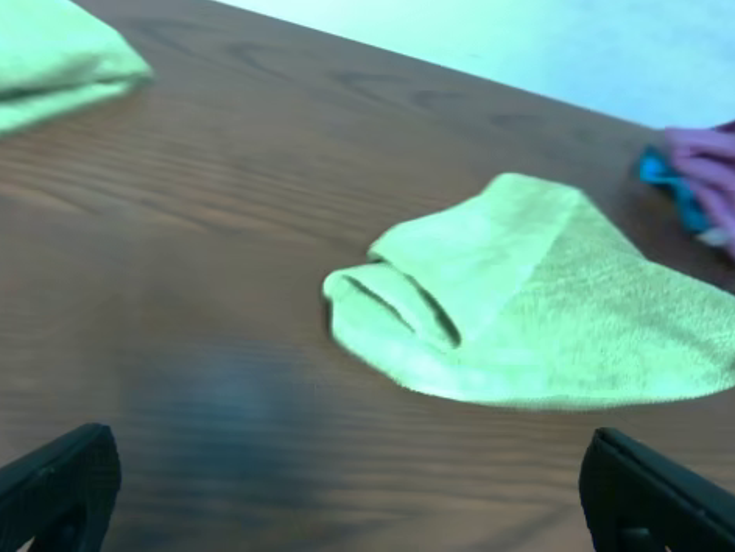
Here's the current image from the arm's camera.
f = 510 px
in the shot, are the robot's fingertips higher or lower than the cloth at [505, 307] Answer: lower
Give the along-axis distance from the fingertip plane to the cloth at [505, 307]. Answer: approximately 9.3 inches
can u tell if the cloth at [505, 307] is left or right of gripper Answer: right
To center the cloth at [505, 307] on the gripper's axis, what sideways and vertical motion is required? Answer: 4.4 inches to the right and 4.2 inches down
